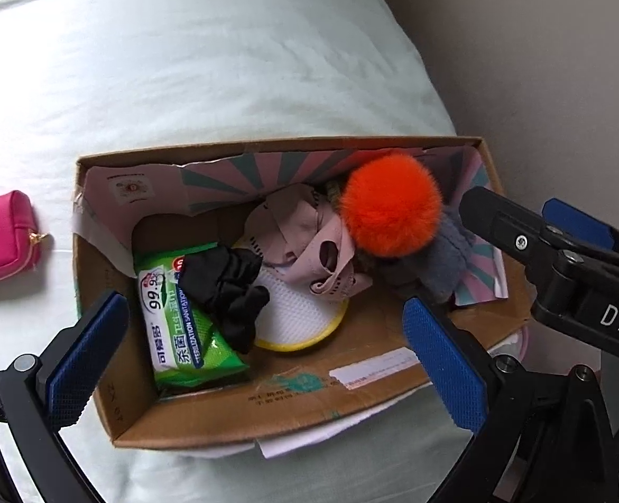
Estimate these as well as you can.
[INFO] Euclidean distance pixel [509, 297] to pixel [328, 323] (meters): 0.16
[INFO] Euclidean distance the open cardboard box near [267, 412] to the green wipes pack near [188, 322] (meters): 0.08
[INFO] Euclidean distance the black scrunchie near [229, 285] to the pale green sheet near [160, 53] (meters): 0.26
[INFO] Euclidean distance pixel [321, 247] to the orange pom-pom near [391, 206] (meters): 0.06
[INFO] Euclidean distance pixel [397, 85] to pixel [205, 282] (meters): 0.32
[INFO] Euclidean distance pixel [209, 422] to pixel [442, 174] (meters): 0.27
